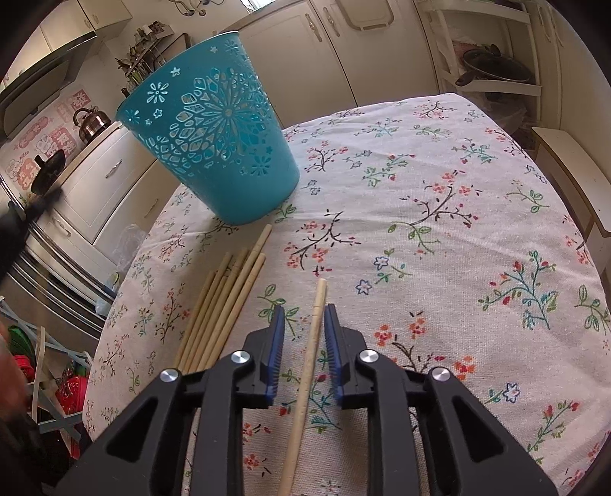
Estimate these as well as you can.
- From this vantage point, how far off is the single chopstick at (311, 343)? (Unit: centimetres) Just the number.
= 12.1
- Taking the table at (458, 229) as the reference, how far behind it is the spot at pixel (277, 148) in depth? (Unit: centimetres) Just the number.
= 6.3
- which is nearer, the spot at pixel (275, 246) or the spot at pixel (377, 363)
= spot at pixel (377, 363)
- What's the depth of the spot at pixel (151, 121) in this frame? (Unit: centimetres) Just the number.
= 11.7
